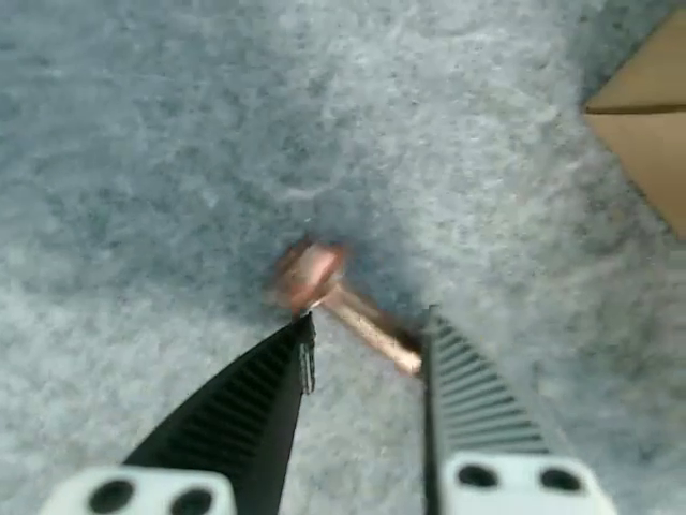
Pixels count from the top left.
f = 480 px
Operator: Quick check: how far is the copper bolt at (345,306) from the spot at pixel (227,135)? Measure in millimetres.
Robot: Approx. 51 mm
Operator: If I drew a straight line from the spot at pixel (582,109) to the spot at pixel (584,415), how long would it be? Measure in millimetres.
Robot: Approx. 88 mm
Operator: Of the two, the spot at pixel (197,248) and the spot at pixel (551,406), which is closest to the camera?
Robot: The spot at pixel (197,248)
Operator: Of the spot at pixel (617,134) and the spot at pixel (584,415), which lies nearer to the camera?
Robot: The spot at pixel (617,134)
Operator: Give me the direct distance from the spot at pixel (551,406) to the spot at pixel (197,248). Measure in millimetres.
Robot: Approx. 110 mm
